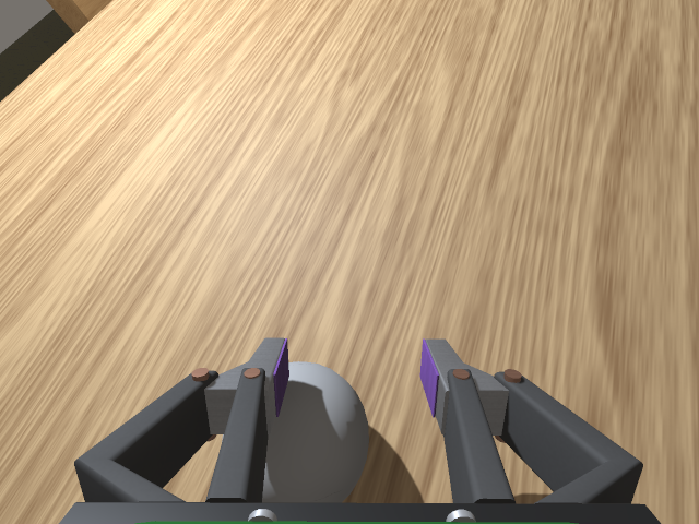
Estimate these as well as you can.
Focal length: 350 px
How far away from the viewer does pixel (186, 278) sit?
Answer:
Around 237 mm.
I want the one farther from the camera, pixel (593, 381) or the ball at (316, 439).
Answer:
Pixel (593, 381).
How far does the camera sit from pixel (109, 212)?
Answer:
Around 290 mm.
